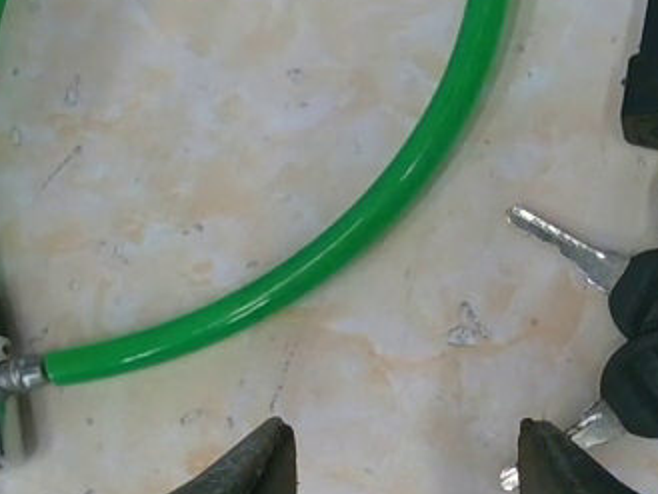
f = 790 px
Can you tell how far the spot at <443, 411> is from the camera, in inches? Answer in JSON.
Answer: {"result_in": 8.3}
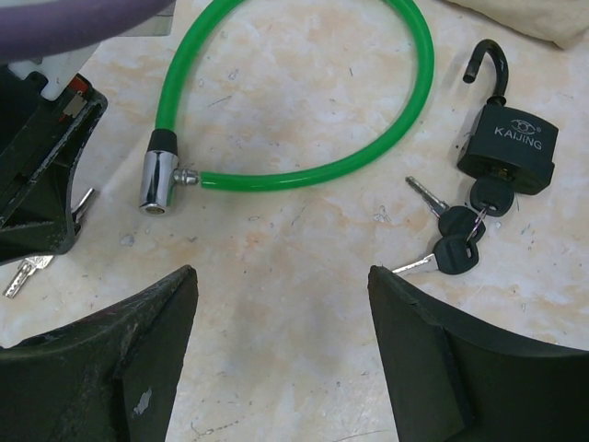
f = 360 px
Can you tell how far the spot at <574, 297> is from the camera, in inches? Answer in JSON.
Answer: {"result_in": 9.4}
